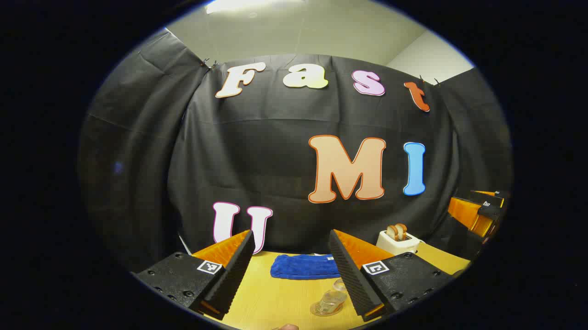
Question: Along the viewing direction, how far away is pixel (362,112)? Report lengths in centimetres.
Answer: 61cm

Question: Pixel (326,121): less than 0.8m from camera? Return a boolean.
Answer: True

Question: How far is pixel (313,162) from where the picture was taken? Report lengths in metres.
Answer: 0.61m

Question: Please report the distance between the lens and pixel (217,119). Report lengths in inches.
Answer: 26in

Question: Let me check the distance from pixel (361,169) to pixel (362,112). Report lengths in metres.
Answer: 0.32m

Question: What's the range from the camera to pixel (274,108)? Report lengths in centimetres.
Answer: 64cm

